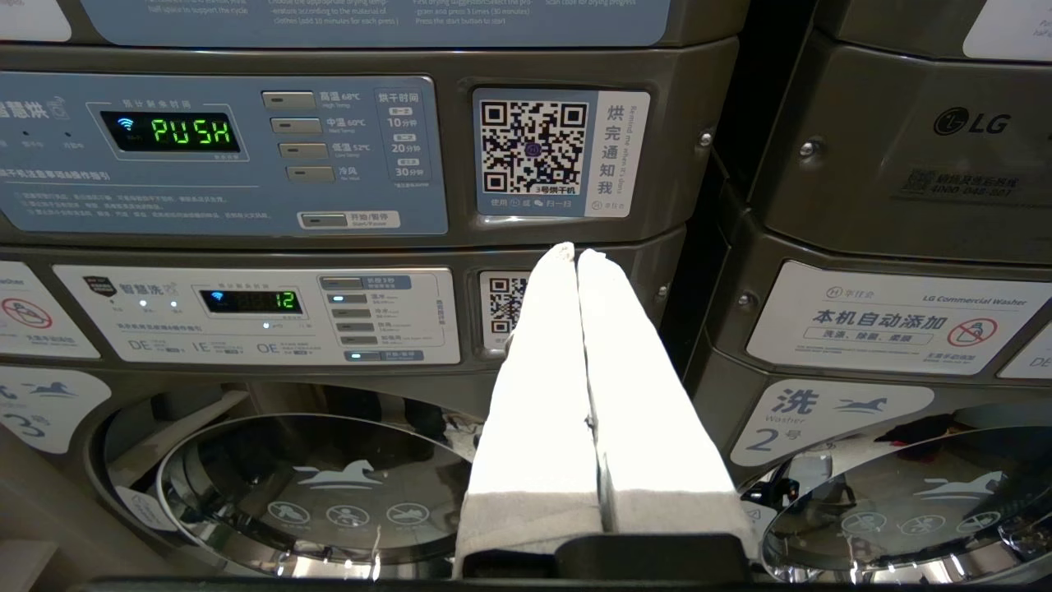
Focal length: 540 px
<question>gripper aperture needed for the QR sticker at <531, 130>, in mm?</question>
<answer>61 mm</answer>
<question>How far does the QR sticker at <531, 130> lie from the point of view of this shot, in mm?</question>
<answer>316 mm</answer>
